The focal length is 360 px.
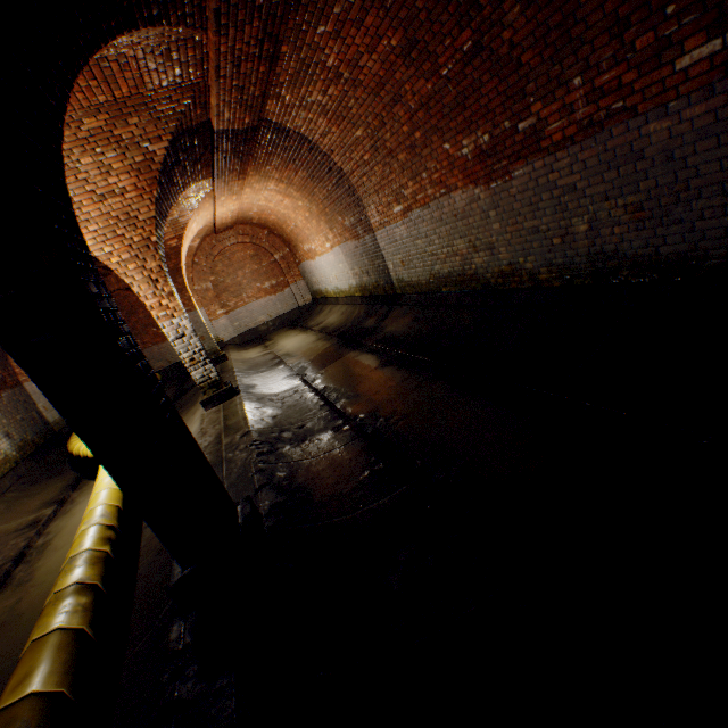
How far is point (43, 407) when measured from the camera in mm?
10492

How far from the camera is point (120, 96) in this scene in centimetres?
437

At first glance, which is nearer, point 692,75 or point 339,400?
point 692,75

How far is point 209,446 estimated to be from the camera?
5215 mm

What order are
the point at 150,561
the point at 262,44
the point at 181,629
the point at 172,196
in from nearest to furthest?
1. the point at 181,629
2. the point at 150,561
3. the point at 262,44
4. the point at 172,196

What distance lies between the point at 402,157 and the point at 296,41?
228 cm

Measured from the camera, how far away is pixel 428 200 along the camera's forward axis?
6344mm

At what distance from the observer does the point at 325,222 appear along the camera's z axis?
35.7ft

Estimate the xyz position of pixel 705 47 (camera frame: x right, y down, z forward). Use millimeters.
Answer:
(2526, -2341, 2689)

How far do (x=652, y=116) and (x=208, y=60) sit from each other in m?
4.82

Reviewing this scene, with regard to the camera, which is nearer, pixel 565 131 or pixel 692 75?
pixel 692 75

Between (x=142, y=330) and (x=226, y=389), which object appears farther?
(x=142, y=330)

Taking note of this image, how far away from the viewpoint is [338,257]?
38.1 ft

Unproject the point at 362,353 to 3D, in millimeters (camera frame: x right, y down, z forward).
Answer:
(-39, -244, 8234)

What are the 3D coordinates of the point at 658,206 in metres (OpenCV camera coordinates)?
(2.79, -1.49, 3.45)

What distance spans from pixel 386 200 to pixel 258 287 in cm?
1067

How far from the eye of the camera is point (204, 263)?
50.4ft

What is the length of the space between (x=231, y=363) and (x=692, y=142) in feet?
34.5

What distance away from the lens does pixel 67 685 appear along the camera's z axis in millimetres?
2170

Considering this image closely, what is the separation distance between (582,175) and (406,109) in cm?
284

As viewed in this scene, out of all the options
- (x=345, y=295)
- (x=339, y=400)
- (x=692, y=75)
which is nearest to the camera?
(x=692, y=75)

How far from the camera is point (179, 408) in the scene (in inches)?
382

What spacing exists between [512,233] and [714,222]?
226 centimetres
